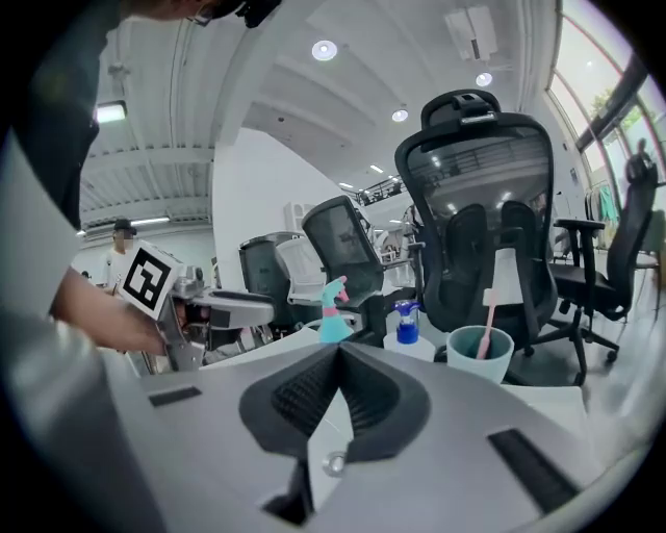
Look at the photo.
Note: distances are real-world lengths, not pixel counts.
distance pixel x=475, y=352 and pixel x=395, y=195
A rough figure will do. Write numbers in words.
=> Twenty feet.
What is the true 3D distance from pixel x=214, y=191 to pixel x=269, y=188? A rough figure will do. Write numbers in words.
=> Four feet.
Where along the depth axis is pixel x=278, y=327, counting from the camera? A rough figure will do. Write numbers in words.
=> Five feet.
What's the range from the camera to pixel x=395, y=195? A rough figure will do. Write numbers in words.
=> Eighteen feet.
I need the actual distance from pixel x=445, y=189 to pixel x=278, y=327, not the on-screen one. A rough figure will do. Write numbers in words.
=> Five feet.
